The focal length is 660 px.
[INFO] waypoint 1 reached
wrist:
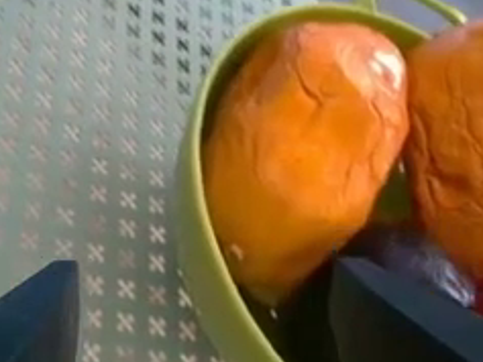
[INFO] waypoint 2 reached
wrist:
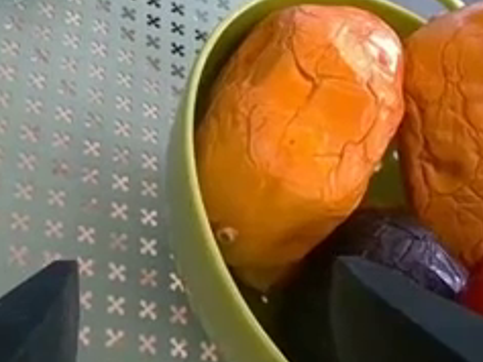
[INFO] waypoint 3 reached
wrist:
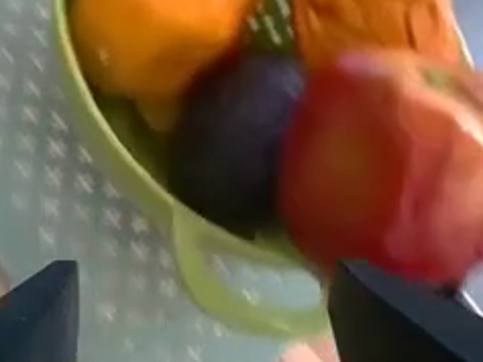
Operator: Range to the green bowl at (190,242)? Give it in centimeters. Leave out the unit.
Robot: 16.7
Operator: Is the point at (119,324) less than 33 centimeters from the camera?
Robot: Yes.
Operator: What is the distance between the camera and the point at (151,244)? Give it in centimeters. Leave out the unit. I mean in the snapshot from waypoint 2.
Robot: 23.0
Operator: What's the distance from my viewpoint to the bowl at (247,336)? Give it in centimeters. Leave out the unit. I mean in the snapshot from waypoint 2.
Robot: 15.8
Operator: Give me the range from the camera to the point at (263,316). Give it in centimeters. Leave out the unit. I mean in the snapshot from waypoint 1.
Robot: 21.0
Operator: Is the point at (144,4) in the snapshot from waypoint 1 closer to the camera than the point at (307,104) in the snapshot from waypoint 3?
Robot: No.
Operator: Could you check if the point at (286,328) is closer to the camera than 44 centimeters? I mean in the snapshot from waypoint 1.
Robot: Yes.
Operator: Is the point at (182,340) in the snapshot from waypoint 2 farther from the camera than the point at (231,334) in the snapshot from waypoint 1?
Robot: Yes.
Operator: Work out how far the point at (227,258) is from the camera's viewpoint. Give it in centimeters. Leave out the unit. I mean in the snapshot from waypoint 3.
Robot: 18.0
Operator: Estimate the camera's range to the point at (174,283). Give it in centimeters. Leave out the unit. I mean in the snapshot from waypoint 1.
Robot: 23.1
